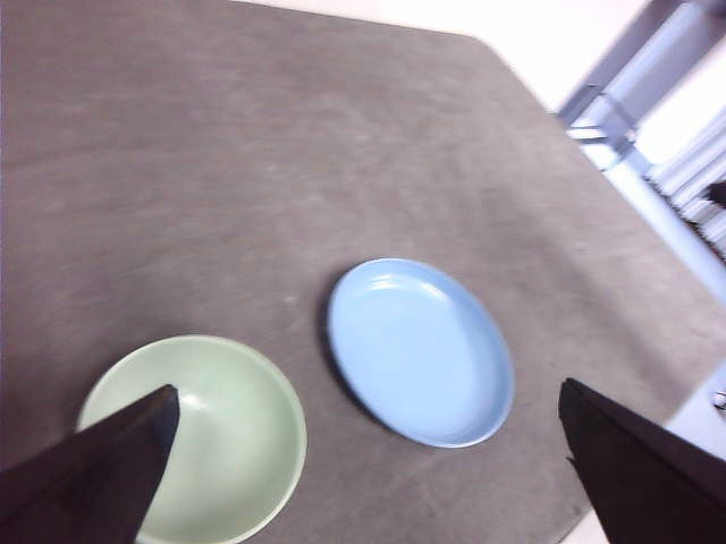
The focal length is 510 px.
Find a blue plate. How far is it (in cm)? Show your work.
Position in the image: (422, 354)
Edge pixels: (356, 267), (485, 438)
Size in pixels = √((485 - 356)² + (438 - 267)²) = 214 px
Real size ≈ 19.9 cm
Distance = focal length × real size / size in pixels = 510 × 19.9 / 214 = 47.4 cm
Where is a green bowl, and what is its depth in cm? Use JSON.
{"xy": [233, 470], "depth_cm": 36.7}
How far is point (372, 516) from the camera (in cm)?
39.7
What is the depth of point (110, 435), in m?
0.10
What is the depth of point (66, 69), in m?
0.52
